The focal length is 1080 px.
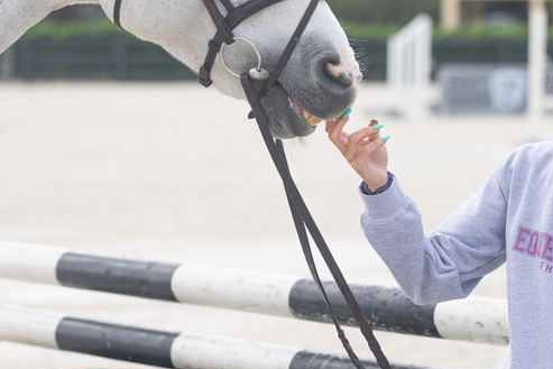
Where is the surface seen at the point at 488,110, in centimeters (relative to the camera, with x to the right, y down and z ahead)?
(413, -144, 2075)

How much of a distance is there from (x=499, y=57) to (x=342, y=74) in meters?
28.8

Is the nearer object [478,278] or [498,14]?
[478,278]

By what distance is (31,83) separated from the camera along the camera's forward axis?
2945 cm

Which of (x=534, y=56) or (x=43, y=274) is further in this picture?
(x=534, y=56)

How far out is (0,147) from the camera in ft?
46.9

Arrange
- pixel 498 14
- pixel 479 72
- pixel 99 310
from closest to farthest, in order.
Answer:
pixel 99 310 → pixel 479 72 → pixel 498 14

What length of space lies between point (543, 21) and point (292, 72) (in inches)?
499

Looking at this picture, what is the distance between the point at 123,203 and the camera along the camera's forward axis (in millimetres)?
9645

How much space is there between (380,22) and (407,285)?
49658 millimetres

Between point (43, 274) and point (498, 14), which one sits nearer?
point (43, 274)

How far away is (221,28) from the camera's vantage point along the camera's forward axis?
1.89 metres

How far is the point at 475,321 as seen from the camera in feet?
6.35

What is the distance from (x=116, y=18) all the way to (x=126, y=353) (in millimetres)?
854

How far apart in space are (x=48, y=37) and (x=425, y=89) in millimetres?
13090

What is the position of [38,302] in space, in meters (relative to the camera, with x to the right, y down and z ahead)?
(-1.25, 0.62, 5.91)

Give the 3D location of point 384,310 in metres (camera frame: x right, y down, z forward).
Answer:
(0.21, 0.24, 2.08)

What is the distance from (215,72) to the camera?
6.39 feet

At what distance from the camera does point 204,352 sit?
2368 millimetres

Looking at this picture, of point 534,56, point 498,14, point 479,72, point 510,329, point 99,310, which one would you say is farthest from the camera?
point 498,14

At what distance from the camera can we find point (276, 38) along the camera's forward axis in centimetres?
186

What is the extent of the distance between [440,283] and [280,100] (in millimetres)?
419

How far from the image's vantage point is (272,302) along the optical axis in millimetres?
2270
